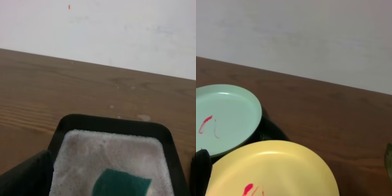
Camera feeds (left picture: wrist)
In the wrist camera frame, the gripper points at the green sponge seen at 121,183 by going down.
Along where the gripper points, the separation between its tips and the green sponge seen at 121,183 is 82 mm.
